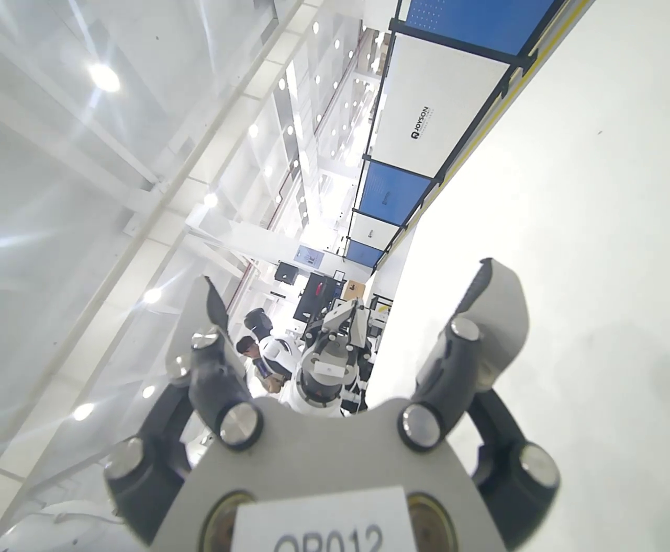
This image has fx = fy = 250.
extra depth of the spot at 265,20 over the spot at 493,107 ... 502 centimetres.
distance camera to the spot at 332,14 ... 785 centimetres.
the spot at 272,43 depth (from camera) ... 713 centimetres.
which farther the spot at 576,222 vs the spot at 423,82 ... The spot at 423,82.
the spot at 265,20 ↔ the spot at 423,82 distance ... 833 centimetres.
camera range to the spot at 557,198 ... 23 centimetres.
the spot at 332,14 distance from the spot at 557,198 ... 1128 centimetres.
